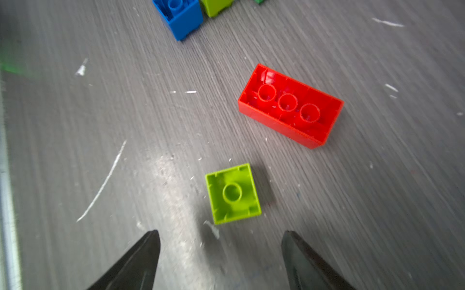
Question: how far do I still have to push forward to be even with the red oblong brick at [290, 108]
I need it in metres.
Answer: 0.061

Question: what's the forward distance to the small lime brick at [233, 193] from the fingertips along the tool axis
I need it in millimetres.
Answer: 26

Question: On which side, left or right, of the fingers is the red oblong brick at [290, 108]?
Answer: right

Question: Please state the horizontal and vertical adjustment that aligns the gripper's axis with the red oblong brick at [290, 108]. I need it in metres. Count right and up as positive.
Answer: (0.048, 0.057)

